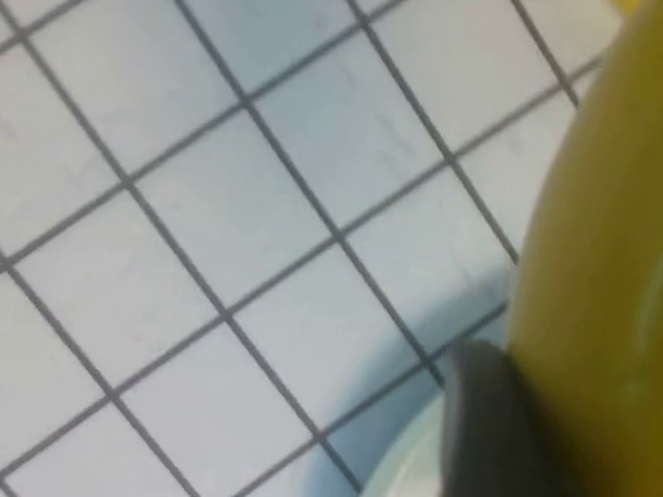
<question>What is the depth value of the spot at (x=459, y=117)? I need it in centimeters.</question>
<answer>27.3 cm</answer>
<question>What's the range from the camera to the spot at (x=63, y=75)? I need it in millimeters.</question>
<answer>252 mm</answer>
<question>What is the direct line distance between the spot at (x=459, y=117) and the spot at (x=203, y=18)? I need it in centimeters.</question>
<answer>8.0 cm</answer>
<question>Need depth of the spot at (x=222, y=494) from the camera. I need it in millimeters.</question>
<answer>275 mm</answer>
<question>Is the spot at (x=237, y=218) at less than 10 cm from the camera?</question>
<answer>no</answer>
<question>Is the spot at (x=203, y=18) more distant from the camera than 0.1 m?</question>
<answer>yes</answer>
